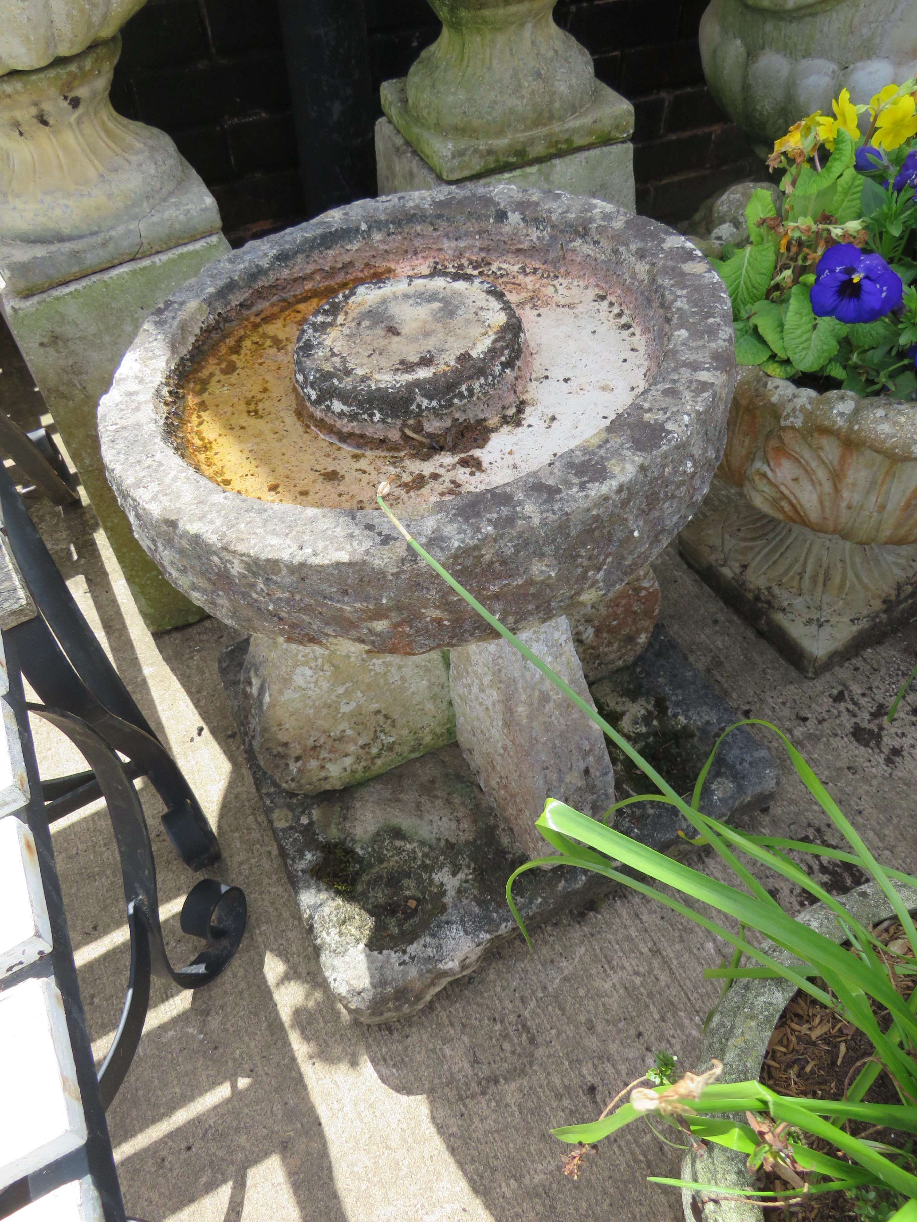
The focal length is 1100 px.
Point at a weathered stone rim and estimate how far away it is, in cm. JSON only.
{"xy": [476, 528], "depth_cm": 78.0}
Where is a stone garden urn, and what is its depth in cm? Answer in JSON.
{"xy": [484, 472], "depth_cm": 93.1}
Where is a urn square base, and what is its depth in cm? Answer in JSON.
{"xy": [459, 853], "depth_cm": 116.0}
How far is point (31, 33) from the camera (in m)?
1.046
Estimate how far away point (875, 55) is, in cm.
146.9
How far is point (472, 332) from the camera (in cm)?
97.5
